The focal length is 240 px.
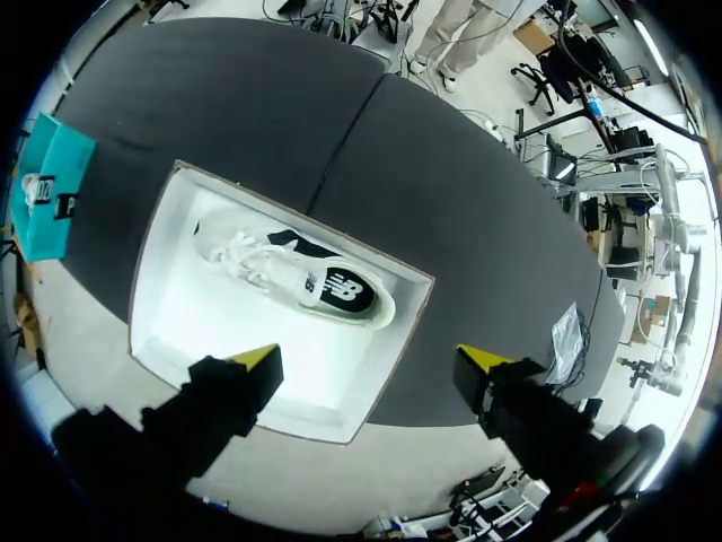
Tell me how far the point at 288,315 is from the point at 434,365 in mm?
304

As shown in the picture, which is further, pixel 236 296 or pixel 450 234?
pixel 450 234

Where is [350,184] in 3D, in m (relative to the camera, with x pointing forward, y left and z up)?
(0.369, 0.024, 0.132)

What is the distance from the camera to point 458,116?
416 mm

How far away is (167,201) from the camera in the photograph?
0.223m

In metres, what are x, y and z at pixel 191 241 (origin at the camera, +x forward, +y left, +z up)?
(0.302, 0.276, 0.040)

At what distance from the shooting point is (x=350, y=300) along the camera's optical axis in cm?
33.4

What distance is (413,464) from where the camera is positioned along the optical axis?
56.95 inches

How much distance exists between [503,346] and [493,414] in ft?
1.801

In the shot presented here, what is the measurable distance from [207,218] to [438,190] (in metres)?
0.387

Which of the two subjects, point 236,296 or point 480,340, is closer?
point 236,296

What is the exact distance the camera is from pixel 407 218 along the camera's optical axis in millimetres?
399

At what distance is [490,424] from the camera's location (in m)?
0.062

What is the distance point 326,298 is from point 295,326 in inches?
3.25

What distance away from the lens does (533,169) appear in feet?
3.930

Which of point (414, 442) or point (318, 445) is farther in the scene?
point (414, 442)

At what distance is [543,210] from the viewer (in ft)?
1.668
